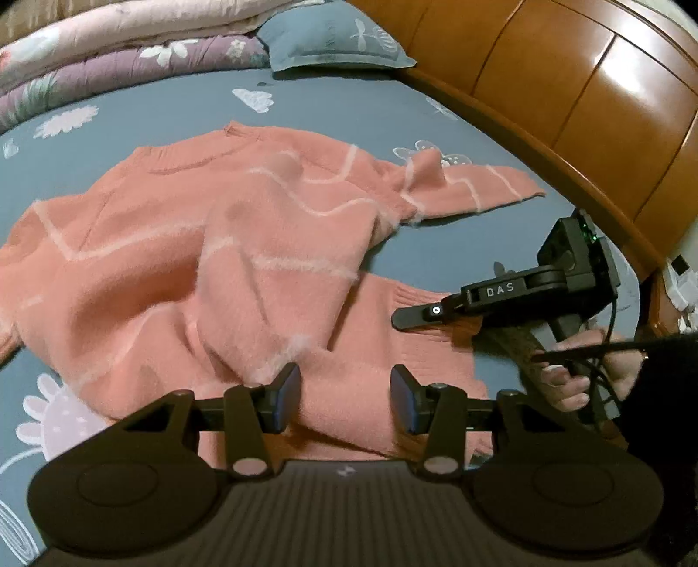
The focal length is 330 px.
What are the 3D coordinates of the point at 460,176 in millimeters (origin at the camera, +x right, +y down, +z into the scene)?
(174, -179, 452)

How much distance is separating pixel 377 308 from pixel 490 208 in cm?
29.2

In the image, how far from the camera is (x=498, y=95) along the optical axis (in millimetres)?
633

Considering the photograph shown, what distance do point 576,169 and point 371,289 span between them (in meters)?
0.640

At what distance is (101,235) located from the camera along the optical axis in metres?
0.243

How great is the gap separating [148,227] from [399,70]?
2.900 feet

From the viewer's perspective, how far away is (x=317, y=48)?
61.8cm

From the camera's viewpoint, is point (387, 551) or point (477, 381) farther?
point (477, 381)

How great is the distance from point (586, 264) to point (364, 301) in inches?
7.94

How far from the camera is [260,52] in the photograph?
64.1cm

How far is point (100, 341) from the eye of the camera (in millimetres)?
174

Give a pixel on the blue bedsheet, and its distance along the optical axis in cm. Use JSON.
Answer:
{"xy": [332, 109], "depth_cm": 55.1}

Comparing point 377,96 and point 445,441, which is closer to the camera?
point 445,441

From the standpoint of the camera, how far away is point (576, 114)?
507 millimetres

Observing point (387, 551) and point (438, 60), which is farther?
point (438, 60)

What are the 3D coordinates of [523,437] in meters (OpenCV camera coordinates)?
(0.043, 0.035, 0.064)

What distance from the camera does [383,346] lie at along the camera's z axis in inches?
9.52

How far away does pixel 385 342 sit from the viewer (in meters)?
0.245
